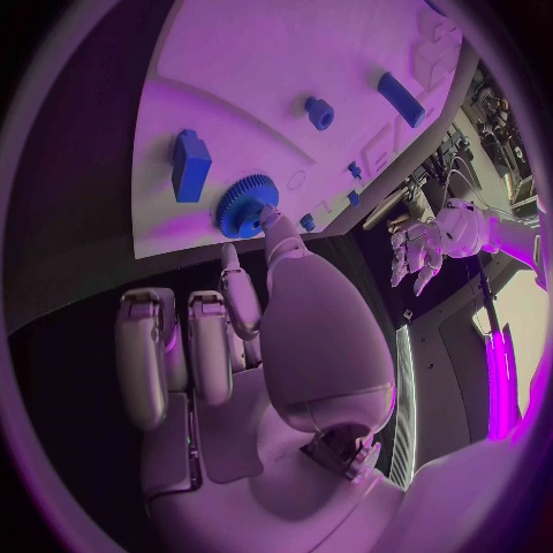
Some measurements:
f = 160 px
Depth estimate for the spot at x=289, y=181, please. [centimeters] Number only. 14.7
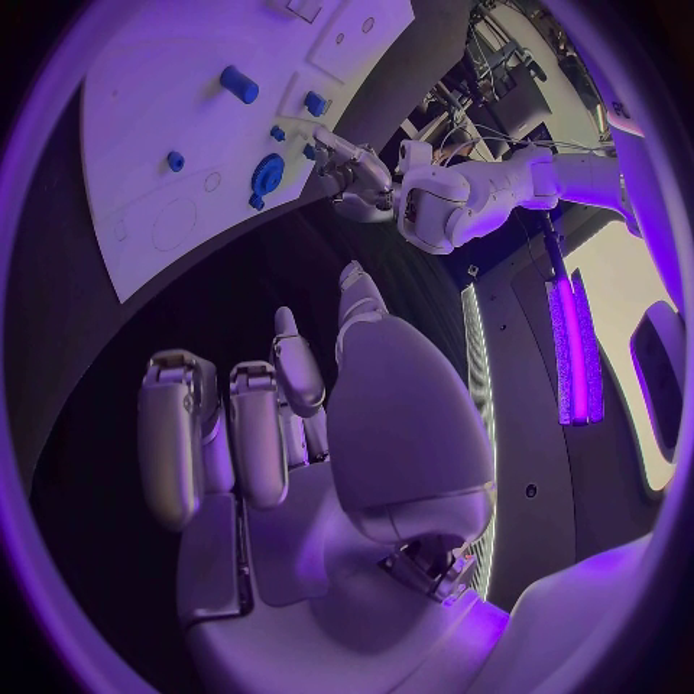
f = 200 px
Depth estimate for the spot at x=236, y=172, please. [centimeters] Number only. 19.7
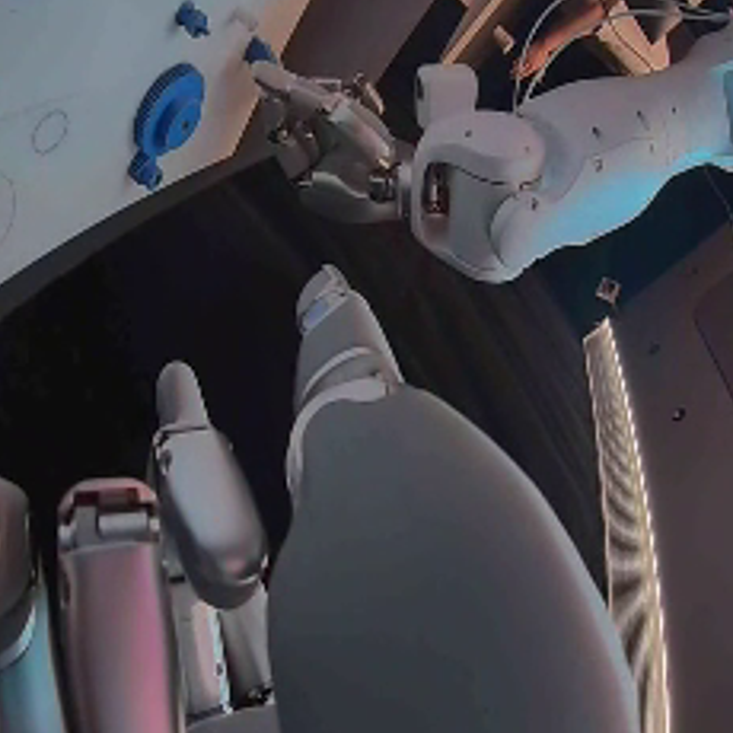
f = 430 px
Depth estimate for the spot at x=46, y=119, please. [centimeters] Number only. 17.5
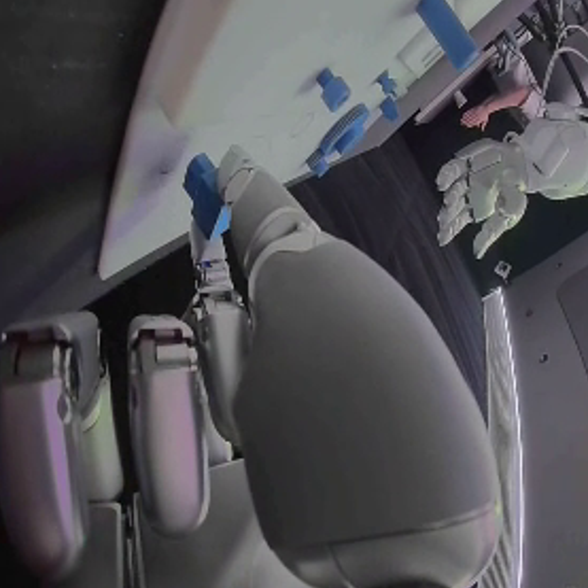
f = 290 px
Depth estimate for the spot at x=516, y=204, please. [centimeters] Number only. 32.5
